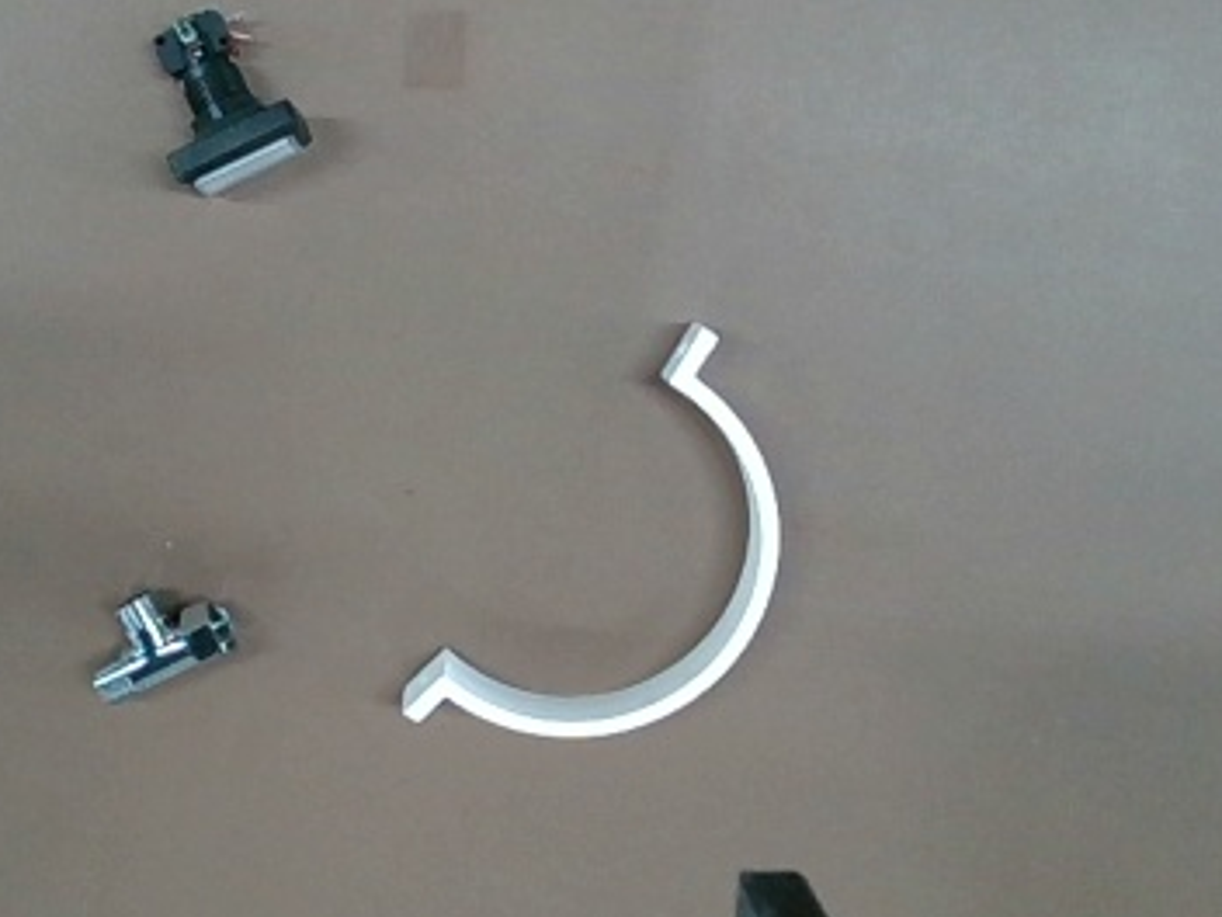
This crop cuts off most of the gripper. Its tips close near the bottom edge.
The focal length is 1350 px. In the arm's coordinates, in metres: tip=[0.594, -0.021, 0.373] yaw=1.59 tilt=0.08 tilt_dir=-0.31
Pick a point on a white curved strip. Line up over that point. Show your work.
White curved strip: pixel (446, 679)
Where the gripper would land: (428, 404)
Offset right in the picture ~ 0.005 m
Offset up in the picture ~ -0.110 m
Picture right, in the arm's axes = (cos(yaw), sin(yaw)) = (cos(1.59), sin(1.59)) = (-0.019, 1.000)
Picture up, in the arm's axes = (-sin(yaw), cos(yaw)) = (-1.000, -0.019)
Move = offset right * picture right + offset up * picture up = 0.005 * (-0.019, 1.000) + (-0.110) * (-1.000, -0.019) = (0.110, 0.007) m
New position = tip + move = (0.594, -0.021) + (0.110, 0.007) = (0.704, -0.014) m
Distance to move = sqrt(0.110**2 + 0.007**2) = 0.110 m
Lined up before moving (within 0.02 m)? 0.110 >= 0.02, so no
